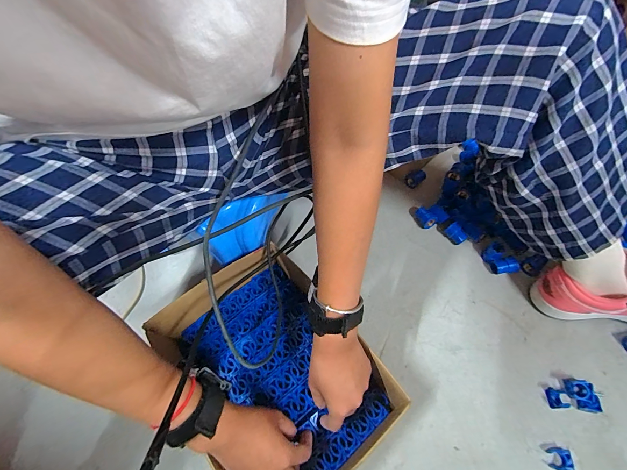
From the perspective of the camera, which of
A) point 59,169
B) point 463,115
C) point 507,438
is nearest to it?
point 59,169

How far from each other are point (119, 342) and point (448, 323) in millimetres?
480

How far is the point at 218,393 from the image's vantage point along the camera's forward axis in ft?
1.087

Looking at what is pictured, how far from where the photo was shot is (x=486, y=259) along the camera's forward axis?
0.583 metres

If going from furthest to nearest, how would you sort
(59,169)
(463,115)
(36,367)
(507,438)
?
(507,438)
(463,115)
(59,169)
(36,367)

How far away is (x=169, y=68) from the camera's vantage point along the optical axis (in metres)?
0.180

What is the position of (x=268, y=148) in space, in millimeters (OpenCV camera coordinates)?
(-54, -104, 377)

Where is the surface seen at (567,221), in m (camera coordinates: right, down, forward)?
(0.346, -0.019, 0.418)

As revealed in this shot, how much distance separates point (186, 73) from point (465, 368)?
543 millimetres

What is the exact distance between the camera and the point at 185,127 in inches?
11.94

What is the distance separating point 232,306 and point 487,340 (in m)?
0.428

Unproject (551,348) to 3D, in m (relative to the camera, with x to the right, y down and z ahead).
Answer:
(0.390, 0.184, 0.504)

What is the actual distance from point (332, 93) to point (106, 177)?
24.0cm

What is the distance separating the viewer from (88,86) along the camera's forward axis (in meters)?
0.179

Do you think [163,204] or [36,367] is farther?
[163,204]

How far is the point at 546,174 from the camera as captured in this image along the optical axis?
397mm

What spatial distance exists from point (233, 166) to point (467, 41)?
287 mm

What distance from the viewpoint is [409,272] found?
590 millimetres

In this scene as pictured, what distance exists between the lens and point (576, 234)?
0.424 meters

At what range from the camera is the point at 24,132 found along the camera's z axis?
28.9 cm

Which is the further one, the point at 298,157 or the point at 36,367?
the point at 298,157

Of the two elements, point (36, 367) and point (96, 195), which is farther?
point (96, 195)

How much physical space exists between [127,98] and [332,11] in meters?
0.136
